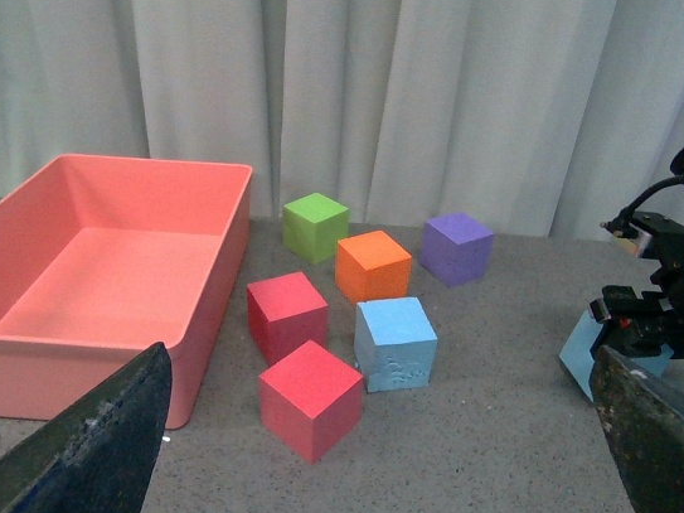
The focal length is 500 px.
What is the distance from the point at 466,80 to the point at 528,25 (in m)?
0.09

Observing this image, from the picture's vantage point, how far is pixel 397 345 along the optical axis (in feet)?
1.41

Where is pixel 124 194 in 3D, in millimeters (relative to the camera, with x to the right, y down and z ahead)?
(-281, -79, 642)

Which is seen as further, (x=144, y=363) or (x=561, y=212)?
(x=561, y=212)

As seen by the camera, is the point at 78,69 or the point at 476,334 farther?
the point at 78,69

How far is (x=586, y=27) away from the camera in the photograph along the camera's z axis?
0.57m

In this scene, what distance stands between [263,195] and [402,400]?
377 millimetres

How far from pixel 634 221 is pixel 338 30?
0.38 metres

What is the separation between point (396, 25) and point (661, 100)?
13.19 inches

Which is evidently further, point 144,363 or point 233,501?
point 233,501

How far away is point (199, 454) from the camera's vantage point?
391 millimetres

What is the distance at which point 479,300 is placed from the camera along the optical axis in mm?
593

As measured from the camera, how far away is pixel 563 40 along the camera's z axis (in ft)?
1.90

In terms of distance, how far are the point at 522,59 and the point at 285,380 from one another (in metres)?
0.46

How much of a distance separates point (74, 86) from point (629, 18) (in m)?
0.67

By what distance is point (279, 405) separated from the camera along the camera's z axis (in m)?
0.39

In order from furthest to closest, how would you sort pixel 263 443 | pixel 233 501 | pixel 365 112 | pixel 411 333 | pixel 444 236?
1. pixel 365 112
2. pixel 444 236
3. pixel 411 333
4. pixel 263 443
5. pixel 233 501

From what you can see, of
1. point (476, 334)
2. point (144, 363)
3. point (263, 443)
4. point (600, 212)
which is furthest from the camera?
point (600, 212)

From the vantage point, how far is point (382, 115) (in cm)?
65.5

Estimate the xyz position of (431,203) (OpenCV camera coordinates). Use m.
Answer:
(0.125, -0.074, 0.710)

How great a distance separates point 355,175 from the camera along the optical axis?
706mm

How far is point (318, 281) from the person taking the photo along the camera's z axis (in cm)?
60.3

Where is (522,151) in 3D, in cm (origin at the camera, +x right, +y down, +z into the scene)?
(23.2, -13.4, 65.5)
